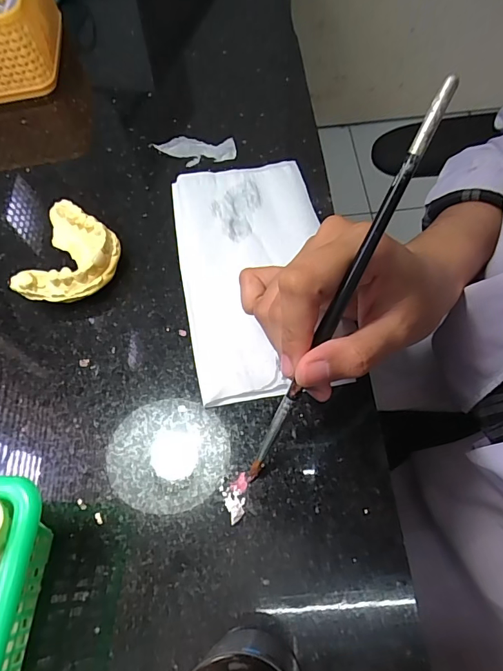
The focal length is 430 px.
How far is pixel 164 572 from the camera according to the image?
8.01 inches

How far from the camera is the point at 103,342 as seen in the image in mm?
263

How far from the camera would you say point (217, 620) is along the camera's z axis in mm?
193

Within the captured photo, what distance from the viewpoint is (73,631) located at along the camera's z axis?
195 mm

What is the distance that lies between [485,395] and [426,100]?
140.2cm

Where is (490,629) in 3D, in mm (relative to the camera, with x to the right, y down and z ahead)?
(206, 253, 369)

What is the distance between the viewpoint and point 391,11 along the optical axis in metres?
1.22

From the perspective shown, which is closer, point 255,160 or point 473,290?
point 473,290

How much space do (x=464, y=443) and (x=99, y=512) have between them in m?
0.28

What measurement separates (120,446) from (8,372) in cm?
8.7

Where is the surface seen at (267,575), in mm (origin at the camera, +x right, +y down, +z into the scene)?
(7, 112, 200)

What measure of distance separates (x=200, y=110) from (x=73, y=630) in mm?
351

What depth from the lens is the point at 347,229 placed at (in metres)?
0.19

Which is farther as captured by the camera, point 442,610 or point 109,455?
point 442,610

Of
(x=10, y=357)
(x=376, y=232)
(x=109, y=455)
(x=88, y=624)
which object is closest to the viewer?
(x=376, y=232)

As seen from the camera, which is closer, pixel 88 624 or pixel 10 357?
pixel 88 624

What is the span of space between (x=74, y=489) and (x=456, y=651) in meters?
0.36

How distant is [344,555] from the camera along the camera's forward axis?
0.659 feet

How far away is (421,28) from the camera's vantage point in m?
1.23

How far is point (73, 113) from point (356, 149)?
4.170ft

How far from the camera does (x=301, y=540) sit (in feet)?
0.67

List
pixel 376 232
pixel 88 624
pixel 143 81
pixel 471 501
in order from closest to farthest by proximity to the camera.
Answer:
1. pixel 376 232
2. pixel 88 624
3. pixel 471 501
4. pixel 143 81

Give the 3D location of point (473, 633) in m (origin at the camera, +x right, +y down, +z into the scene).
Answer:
(0.191, 0.258, 0.370)
